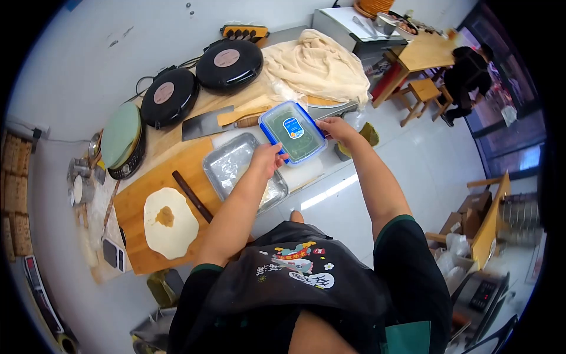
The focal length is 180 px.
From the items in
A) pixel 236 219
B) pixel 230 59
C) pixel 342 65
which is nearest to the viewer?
pixel 236 219

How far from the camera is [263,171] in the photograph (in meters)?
0.427

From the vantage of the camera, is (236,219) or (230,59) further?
(230,59)

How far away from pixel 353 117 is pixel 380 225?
2.330ft

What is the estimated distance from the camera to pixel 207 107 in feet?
2.060

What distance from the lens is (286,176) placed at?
0.555 meters

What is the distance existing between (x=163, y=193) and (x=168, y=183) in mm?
43

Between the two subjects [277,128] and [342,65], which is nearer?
[277,128]

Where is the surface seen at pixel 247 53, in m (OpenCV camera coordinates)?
(-0.107, -0.510, 0.556)

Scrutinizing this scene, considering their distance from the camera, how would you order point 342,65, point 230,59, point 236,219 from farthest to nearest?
point 342,65, point 230,59, point 236,219

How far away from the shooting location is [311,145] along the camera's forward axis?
0.581 m

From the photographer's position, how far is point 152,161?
608 millimetres

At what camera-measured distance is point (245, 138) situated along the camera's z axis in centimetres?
60.1

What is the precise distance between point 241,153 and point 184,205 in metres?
0.270

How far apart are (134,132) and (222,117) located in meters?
0.374

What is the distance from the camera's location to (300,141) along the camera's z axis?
0.582m

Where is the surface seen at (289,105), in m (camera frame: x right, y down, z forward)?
(0.048, -0.267, 0.563)

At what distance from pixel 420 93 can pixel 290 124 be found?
1.369m

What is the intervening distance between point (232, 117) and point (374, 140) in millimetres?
1046

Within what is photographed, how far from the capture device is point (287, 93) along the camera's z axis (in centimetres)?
64.2

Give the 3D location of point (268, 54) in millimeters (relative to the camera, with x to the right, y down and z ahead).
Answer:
(-34, -621, 692)

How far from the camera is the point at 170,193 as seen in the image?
1.885ft
